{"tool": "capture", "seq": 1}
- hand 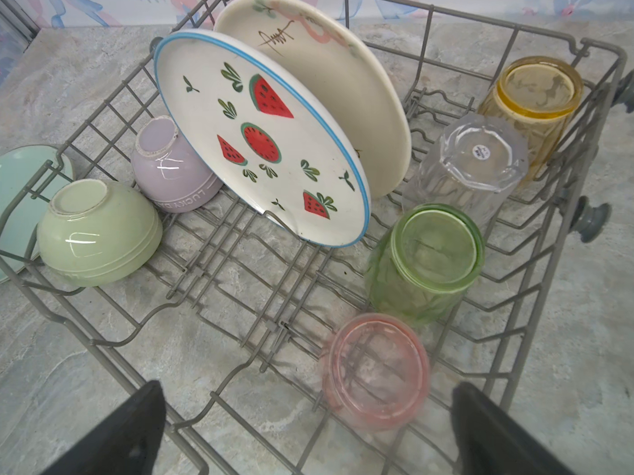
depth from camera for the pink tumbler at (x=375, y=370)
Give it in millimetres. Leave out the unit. 195
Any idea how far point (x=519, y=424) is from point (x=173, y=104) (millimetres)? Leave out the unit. 298
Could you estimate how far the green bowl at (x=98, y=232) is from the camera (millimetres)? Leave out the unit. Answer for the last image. 281
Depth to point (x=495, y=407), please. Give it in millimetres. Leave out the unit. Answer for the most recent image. 86
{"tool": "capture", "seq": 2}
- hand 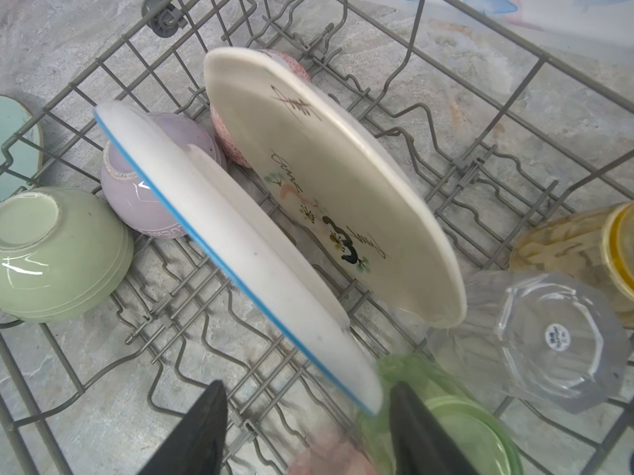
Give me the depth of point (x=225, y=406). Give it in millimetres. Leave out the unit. 86
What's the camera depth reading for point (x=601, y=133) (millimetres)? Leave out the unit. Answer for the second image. 285
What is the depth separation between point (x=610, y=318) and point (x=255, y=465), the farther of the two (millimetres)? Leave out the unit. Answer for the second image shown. 86
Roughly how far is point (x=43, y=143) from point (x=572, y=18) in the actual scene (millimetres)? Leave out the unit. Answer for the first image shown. 770
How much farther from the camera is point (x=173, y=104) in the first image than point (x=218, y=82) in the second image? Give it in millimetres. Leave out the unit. 113
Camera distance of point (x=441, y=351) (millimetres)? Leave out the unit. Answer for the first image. 278
